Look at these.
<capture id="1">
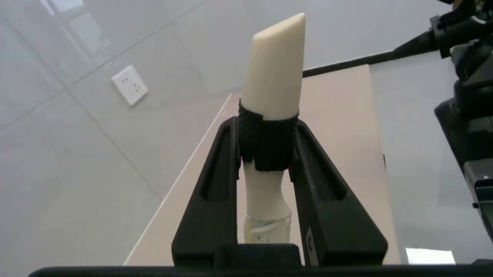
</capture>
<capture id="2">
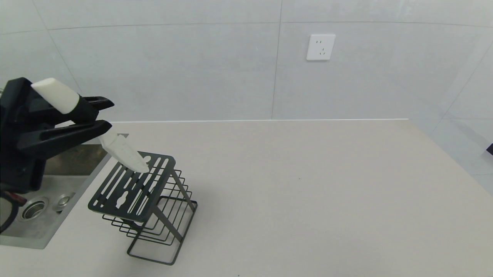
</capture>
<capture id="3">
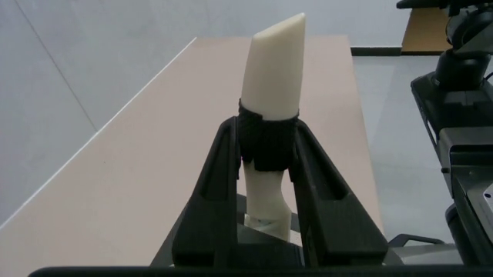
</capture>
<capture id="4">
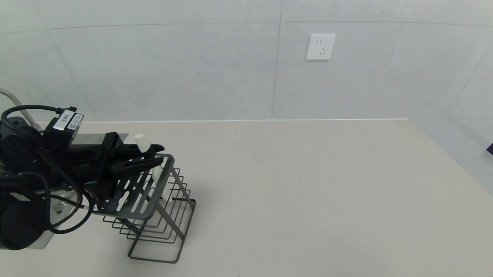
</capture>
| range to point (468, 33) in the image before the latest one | 471 millimetres |
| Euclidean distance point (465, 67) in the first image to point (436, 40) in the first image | 89 millimetres |
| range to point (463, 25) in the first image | 454 millimetres |
